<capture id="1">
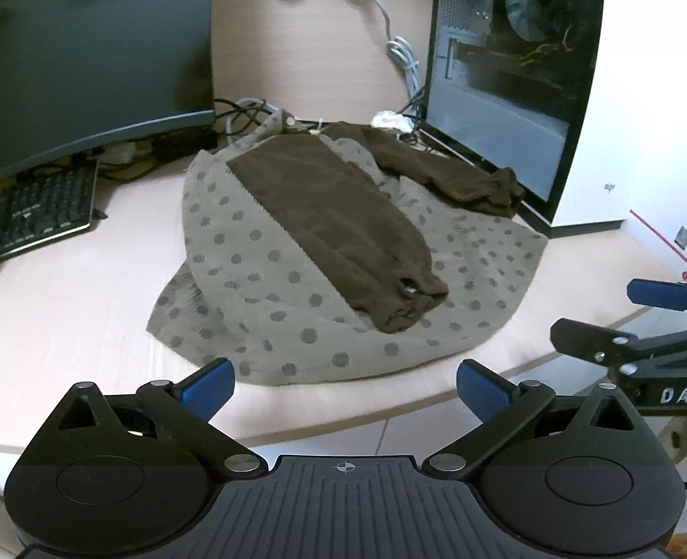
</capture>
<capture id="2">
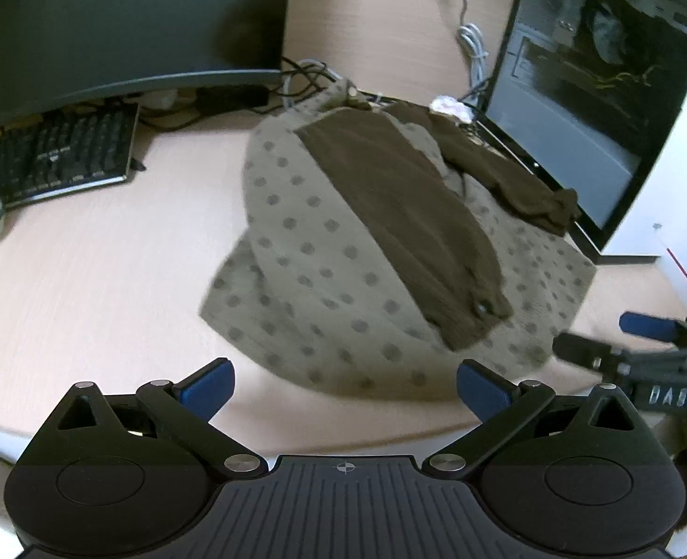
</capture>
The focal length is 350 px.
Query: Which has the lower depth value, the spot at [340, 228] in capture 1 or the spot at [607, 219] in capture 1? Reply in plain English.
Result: The spot at [340, 228] in capture 1 is nearer.
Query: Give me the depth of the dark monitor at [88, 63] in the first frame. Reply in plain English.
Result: Maybe 26.7 cm.
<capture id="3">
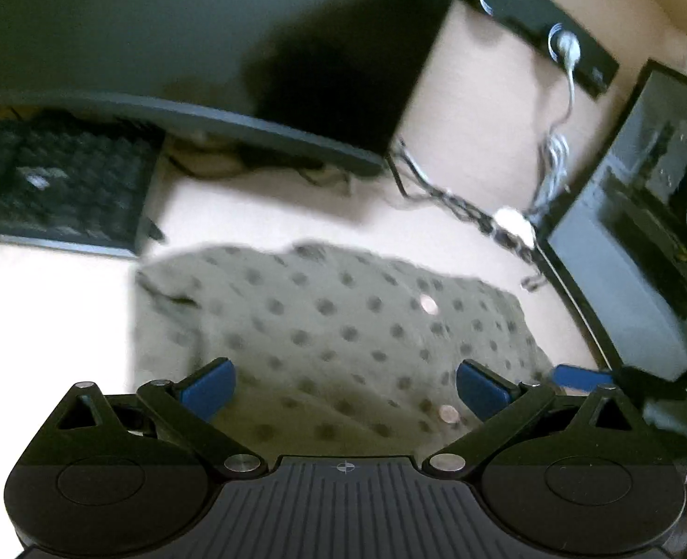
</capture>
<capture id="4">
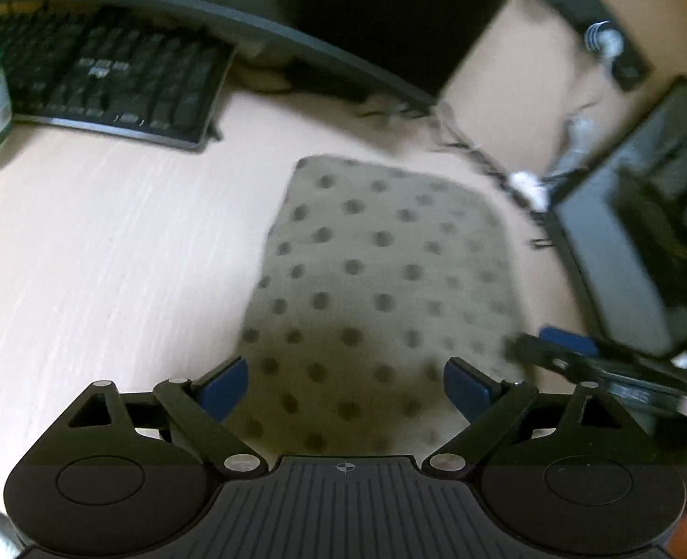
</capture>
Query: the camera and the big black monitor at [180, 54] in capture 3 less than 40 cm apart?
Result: yep
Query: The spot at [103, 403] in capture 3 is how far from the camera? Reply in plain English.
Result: Looks like 7.2 cm.
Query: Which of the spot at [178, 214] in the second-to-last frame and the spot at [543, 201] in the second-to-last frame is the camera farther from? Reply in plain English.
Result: The spot at [543, 201] in the second-to-last frame, by depth.
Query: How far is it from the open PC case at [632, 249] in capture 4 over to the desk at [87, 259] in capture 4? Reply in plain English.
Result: That's roughly 59.1 cm.
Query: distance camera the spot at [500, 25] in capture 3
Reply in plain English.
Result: Its depth is about 34.6 cm.
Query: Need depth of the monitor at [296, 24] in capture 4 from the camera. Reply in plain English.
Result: About 22.2 cm from the camera.
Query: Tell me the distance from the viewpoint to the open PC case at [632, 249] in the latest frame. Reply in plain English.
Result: 36.3 cm from the camera.
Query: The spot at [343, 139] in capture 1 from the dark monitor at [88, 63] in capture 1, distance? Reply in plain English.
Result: approx 34.6 cm
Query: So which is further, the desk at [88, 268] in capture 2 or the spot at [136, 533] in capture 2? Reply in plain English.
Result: The desk at [88, 268] in capture 2 is deeper.
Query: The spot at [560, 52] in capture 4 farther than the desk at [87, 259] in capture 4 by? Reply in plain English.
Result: Depth difference is 21.8 cm.
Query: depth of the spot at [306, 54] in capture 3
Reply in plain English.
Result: 20.7 cm.
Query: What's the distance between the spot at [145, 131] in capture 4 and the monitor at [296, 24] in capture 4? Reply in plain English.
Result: 14.5 cm
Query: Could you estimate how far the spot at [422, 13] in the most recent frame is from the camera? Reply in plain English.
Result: That's 21.8 cm.
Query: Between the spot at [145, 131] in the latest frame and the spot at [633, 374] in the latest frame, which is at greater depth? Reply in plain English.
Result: The farther one is the spot at [145, 131] in the latest frame.
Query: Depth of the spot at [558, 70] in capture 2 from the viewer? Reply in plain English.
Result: Around 35.2 cm.
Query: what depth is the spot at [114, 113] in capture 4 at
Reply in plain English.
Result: The depth is 19.9 cm.
